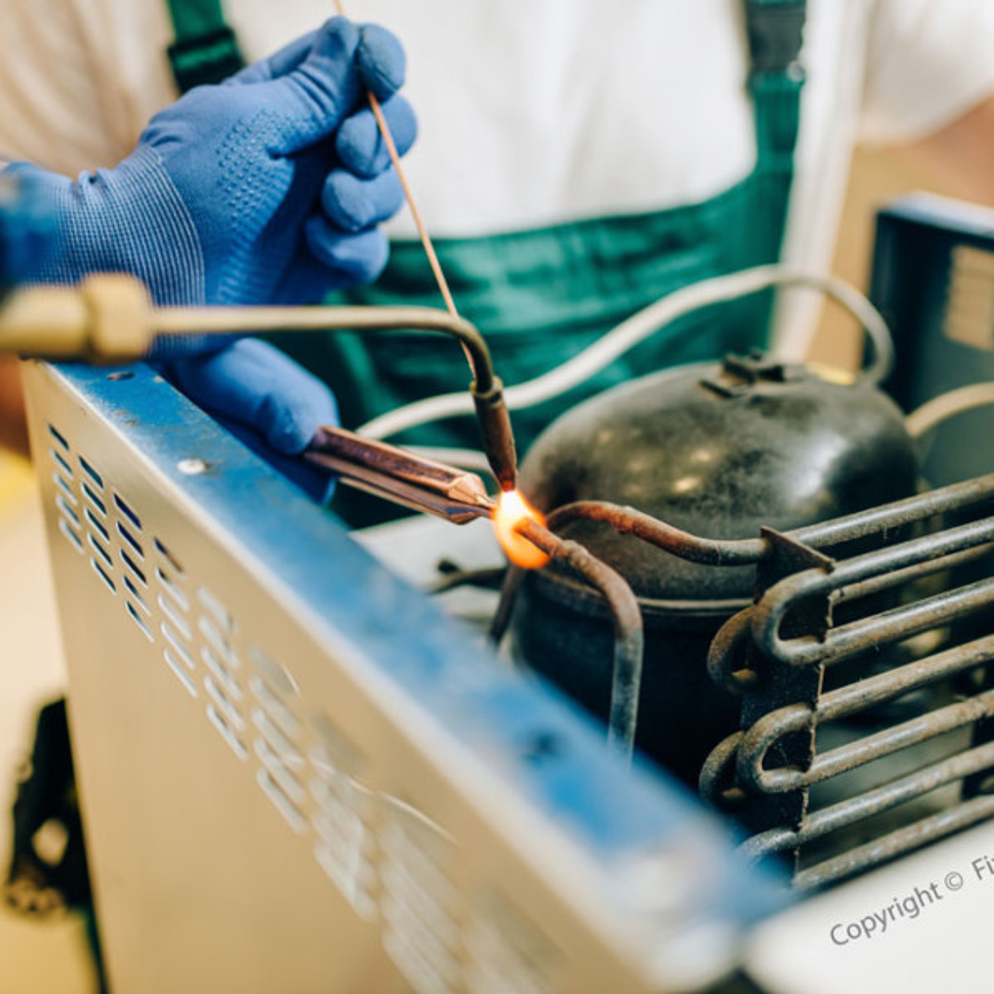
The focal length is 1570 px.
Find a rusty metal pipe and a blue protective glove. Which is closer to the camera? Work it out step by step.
Rusty metal pipe: pixel (620, 623), depth ≈ 59.7 cm
Blue protective glove: pixel (249, 181), depth ≈ 70.4 cm
Compare the depths: 59.7 < 70.4
Closer: rusty metal pipe
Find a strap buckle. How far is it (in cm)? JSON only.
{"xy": [204, 58], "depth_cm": 94.5}
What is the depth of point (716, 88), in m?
1.13
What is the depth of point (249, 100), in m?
0.70
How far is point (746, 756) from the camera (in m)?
0.61
